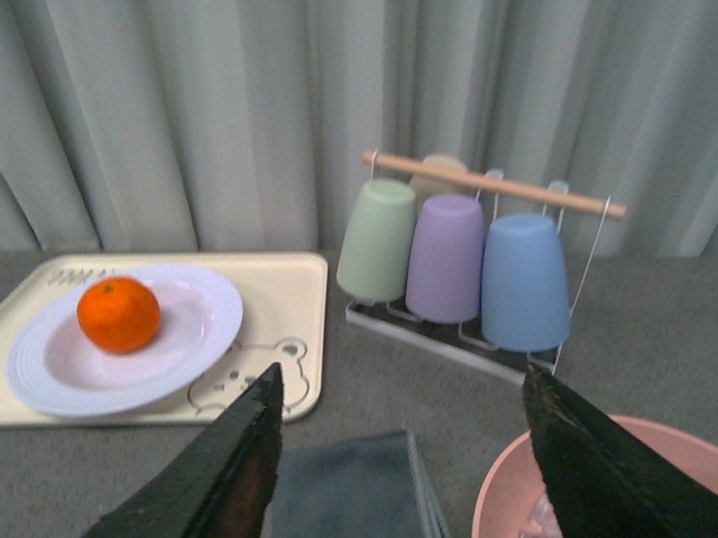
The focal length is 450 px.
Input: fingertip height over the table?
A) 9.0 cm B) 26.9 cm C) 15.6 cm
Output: B)
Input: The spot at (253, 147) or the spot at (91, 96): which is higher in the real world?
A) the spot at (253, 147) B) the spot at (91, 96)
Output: B)
